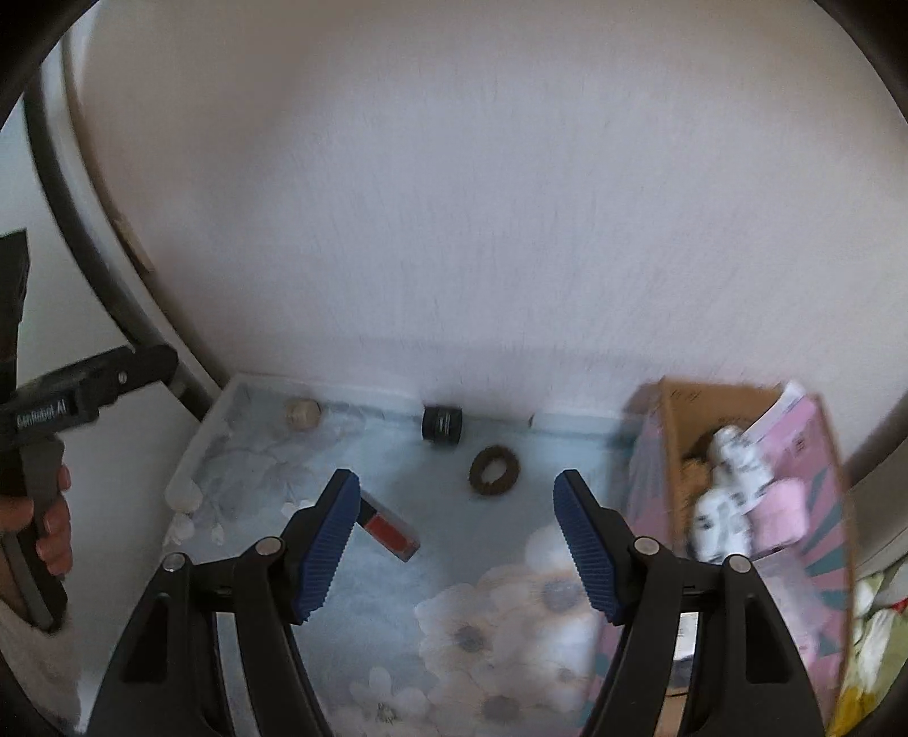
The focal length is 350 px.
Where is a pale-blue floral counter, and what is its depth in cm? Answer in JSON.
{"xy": [454, 652], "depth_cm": 19.4}
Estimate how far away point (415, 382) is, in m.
0.301
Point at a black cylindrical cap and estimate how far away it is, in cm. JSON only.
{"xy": [443, 423], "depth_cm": 29.9}
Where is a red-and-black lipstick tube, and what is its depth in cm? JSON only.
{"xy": [389, 525], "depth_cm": 25.6}
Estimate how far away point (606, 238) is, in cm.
16.8
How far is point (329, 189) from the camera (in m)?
0.176
